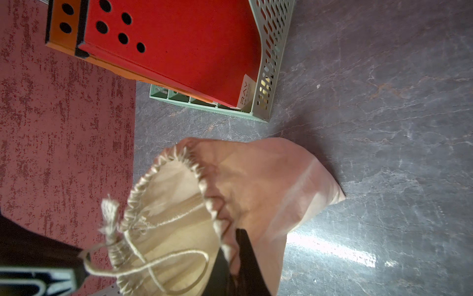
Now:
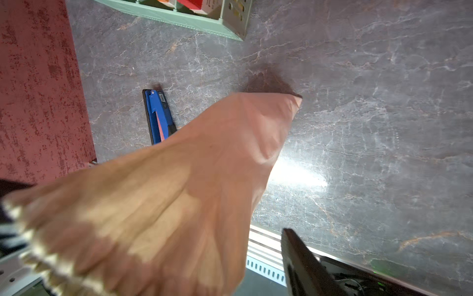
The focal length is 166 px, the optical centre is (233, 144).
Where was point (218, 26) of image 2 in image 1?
[249, 116]
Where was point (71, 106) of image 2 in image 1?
[121, 173]
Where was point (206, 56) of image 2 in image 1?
[237, 134]
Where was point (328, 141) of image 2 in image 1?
[362, 213]
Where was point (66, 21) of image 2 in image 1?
[132, 110]
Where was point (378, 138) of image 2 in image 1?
[419, 211]
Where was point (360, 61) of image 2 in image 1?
[377, 137]
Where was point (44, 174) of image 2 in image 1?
[85, 235]
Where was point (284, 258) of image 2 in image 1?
moved
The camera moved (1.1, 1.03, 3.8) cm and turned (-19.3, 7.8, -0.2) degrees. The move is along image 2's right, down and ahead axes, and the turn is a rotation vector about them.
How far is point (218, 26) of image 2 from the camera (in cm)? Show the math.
Match in image 1: (249, 116)
Lens distortion: small, but non-square pixels can throw off triangulation
Depth ~ 24.5 cm
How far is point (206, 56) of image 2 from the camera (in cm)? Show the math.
Match in image 1: (237, 134)
Lens distortion: small, but non-square pixels can throw off triangulation
Depth ~ 34.2 cm
